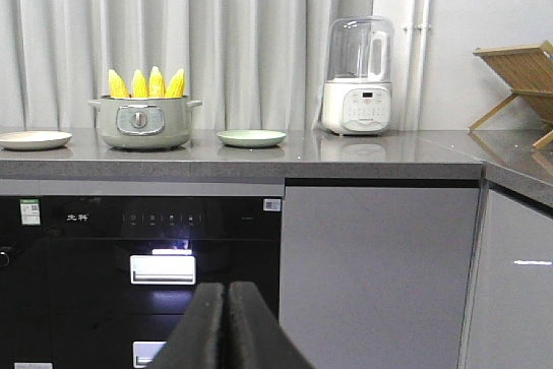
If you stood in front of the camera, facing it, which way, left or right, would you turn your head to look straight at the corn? right
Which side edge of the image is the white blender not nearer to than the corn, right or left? left
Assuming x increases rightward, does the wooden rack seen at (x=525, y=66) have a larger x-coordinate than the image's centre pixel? yes
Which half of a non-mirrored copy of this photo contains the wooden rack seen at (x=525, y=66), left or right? right
